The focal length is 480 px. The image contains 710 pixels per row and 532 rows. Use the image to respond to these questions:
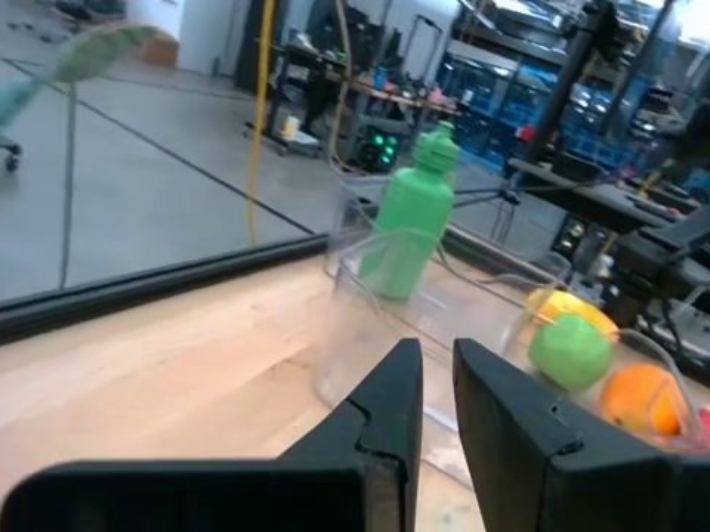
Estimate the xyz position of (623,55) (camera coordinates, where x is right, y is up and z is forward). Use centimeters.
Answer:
(62.5, 49.1, 106.8)

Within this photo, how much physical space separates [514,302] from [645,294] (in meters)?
0.315

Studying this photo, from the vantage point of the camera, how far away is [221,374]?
35.9 centimetres

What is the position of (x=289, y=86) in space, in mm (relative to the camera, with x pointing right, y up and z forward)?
(-569, 1577, 4272)

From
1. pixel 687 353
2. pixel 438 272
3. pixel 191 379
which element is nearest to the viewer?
pixel 191 379

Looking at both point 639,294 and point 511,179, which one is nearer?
point 639,294

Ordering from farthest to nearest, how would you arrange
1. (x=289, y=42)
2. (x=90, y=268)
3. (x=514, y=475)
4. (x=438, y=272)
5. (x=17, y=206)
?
1. (x=289, y=42)
2. (x=17, y=206)
3. (x=90, y=268)
4. (x=438, y=272)
5. (x=514, y=475)

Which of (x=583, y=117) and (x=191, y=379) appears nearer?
(x=191, y=379)

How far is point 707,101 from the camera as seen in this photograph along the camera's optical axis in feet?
1.481

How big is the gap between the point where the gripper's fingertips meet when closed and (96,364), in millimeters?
297

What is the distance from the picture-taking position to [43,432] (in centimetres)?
27.4

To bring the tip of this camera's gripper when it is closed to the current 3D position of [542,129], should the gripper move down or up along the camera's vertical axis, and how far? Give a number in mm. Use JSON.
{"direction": "up", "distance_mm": 365}

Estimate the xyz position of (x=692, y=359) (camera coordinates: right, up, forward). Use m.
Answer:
(0.479, -0.133, 0.639)

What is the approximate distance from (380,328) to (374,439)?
25.8 centimetres

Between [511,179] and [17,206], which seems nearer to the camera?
[511,179]

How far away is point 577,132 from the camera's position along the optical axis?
1.154 m

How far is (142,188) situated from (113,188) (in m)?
0.153

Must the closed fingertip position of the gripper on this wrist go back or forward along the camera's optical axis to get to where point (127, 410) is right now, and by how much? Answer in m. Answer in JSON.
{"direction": "forward", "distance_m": 0.196}

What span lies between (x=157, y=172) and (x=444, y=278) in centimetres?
277.7

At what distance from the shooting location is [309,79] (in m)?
4.248

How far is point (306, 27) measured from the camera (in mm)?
4083

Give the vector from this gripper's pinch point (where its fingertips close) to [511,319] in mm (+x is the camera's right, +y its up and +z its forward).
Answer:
(143, -36, 375)

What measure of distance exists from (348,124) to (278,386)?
419.9cm

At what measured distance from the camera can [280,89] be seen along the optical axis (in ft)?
13.949

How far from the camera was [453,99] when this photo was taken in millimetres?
3993

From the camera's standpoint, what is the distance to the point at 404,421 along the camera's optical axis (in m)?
0.067

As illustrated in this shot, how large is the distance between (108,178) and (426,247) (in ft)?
8.376
